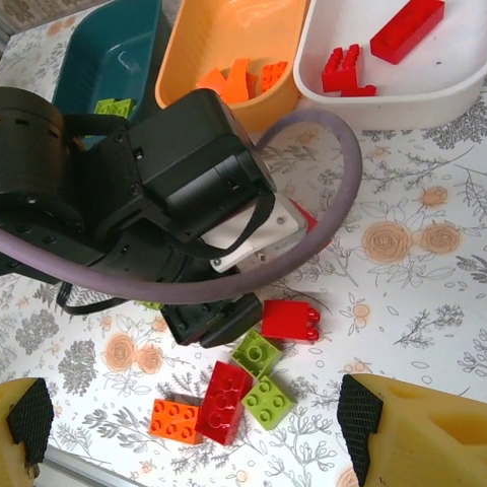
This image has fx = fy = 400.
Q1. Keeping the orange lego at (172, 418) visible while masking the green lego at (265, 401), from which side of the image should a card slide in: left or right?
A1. right

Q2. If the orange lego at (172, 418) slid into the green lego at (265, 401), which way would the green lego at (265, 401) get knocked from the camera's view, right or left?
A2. right

